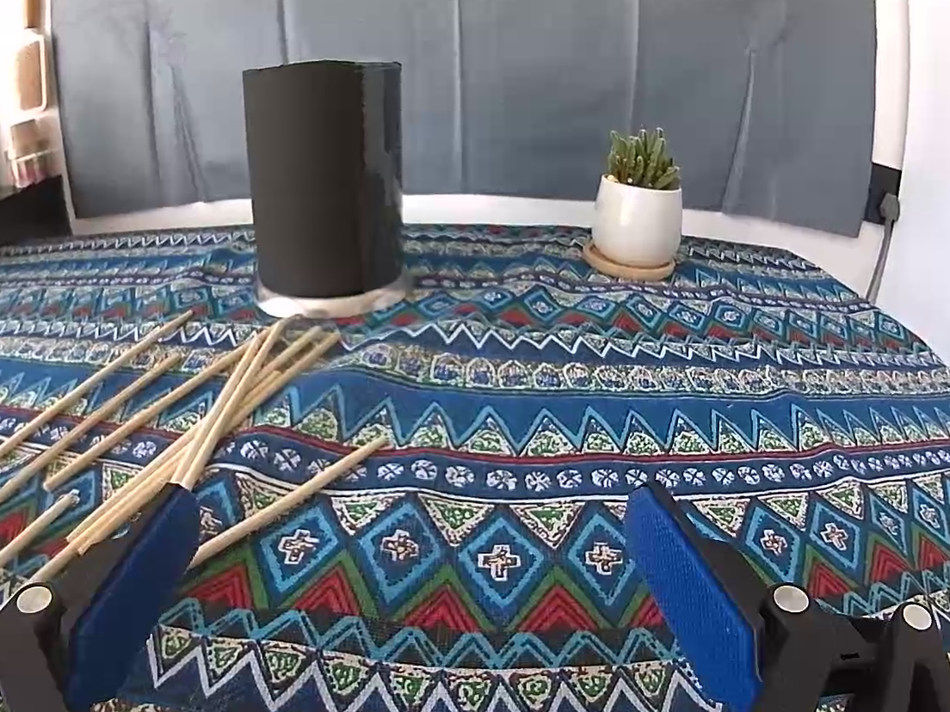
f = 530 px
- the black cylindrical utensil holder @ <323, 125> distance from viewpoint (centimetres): 29.3
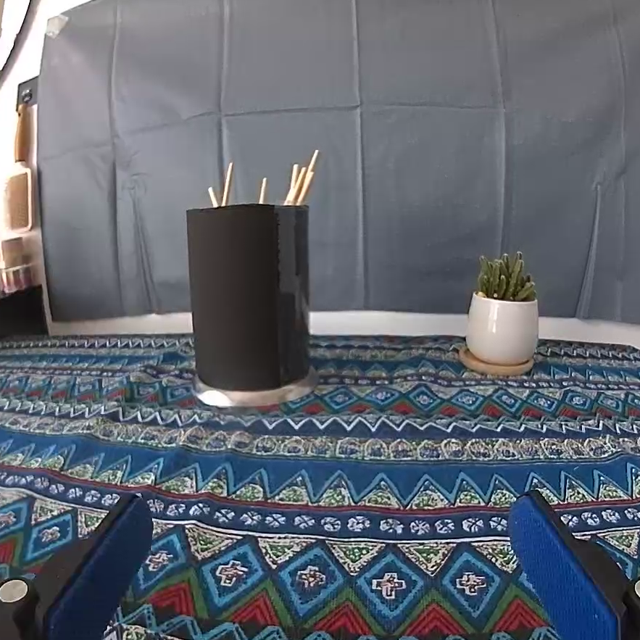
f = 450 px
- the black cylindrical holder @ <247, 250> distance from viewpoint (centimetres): 32.9
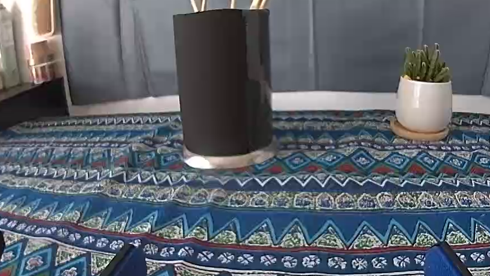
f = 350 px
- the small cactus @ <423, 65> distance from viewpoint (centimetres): 41.0
